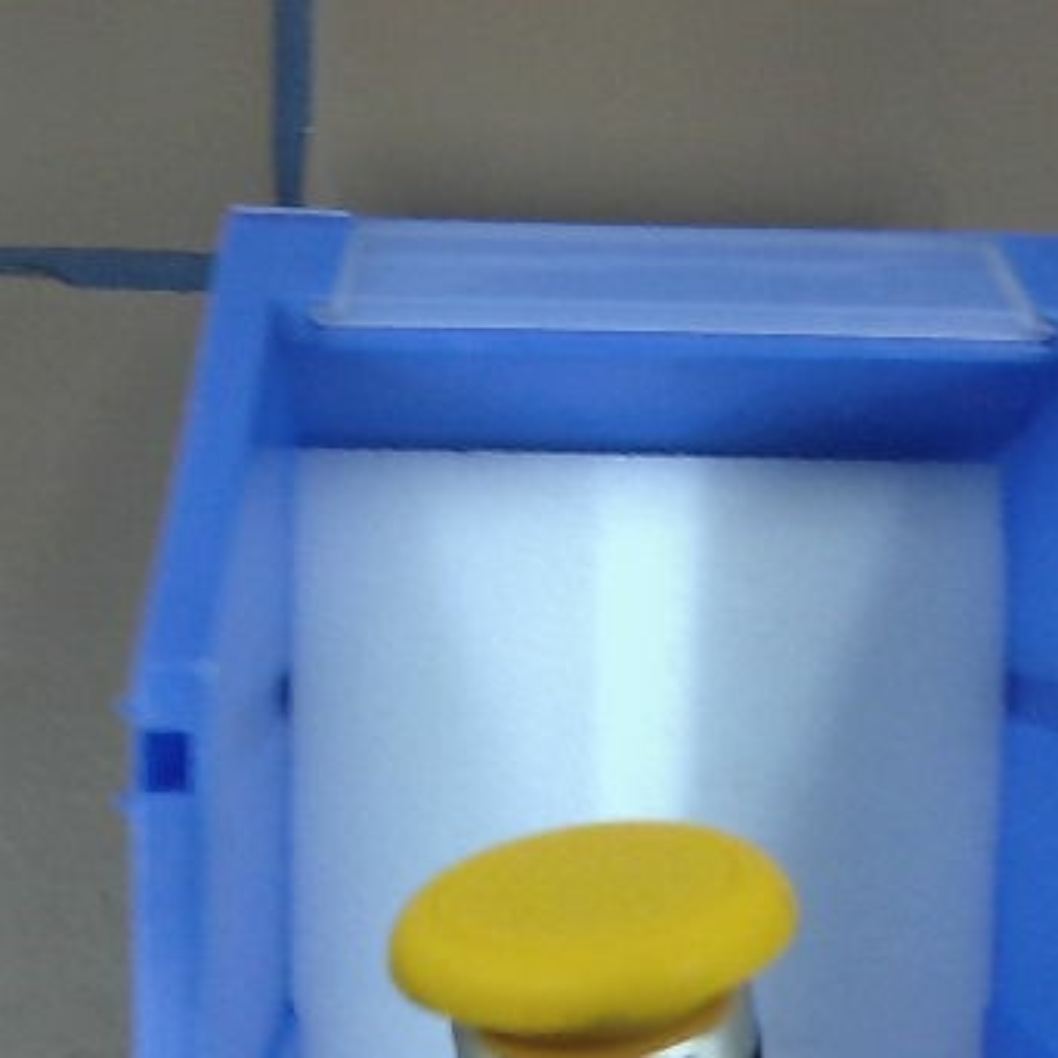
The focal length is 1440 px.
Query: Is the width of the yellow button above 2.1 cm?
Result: yes
